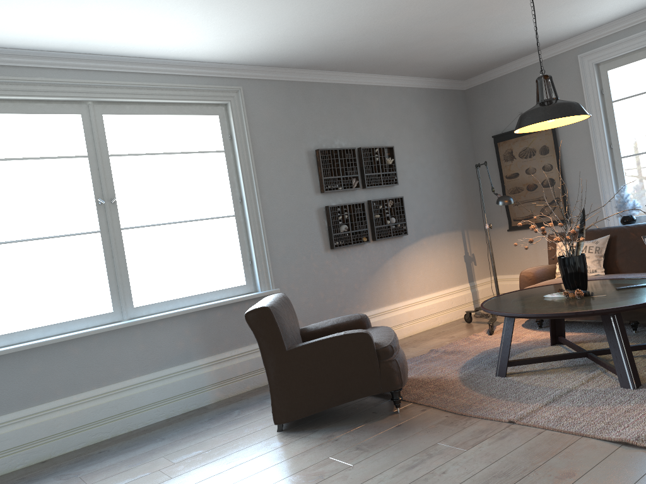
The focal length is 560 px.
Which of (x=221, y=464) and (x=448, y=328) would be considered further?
(x=448, y=328)

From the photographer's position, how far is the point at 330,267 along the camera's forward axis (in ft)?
17.4

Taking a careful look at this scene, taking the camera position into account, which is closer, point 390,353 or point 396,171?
point 390,353

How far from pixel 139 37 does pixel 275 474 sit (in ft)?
9.85

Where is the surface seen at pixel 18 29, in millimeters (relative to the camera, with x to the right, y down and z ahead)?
(-1902, -1304, 3496)

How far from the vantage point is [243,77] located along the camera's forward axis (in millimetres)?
4914

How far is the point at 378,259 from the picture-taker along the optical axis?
5.69 metres

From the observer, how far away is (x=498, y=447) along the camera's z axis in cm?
273

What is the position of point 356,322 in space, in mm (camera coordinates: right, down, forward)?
(244, 613, 4049)

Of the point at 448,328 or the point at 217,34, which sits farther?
the point at 448,328

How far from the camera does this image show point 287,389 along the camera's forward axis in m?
3.44

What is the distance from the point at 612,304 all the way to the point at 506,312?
60cm

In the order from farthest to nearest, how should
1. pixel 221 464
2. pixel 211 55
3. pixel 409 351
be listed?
pixel 409 351
pixel 211 55
pixel 221 464

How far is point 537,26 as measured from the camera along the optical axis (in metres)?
5.11

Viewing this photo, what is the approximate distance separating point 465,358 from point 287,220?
1.94 m

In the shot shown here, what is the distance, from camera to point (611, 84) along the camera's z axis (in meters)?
5.52

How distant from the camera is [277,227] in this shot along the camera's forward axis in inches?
196

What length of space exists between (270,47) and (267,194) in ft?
4.05

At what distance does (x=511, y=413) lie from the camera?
3130 mm

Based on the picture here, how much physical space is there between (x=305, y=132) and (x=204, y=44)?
1367 mm

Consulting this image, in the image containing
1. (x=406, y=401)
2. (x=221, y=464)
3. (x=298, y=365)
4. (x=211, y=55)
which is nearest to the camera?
(x=221, y=464)

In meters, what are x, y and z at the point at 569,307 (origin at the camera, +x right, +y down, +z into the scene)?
(1.51, 0.42, 3.43)

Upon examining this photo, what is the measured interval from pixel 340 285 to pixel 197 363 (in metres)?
1.59
